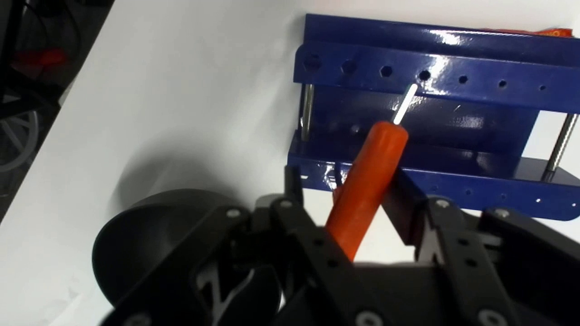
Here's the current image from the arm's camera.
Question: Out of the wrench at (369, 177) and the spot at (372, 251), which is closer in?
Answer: the wrench at (369, 177)

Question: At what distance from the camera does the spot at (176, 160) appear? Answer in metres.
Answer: around 0.365m

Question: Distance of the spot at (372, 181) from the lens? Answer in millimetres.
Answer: around 156mm

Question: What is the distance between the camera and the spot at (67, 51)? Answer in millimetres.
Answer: around 1154mm

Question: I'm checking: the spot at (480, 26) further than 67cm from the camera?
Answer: no

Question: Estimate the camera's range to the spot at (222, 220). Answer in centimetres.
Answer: around 11.0cm

